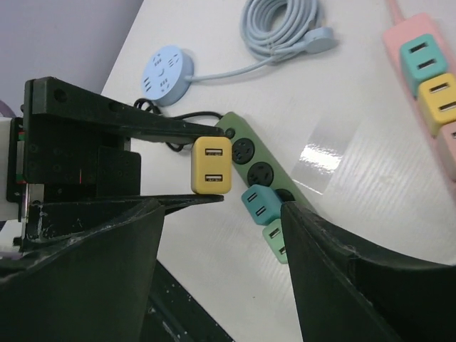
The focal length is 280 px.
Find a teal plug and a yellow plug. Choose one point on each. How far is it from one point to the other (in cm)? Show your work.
Teal plug: at (423, 62), depth ~ 23.7 cm
Yellow plug: at (211, 151), depth ~ 19.4 cm
Difference across the image ~ 19.6 cm
Depth difference = 23.7 - 19.4 = 4.3 cm
Distance = sqrt(difference across the image**2 + depth difference**2) = sqrt(19.6**2 + 4.3**2) = 20.1 cm
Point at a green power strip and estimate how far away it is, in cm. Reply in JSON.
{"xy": [255, 164], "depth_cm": 35.7}
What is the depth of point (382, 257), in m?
0.070
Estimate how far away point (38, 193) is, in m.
0.164
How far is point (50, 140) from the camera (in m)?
0.165
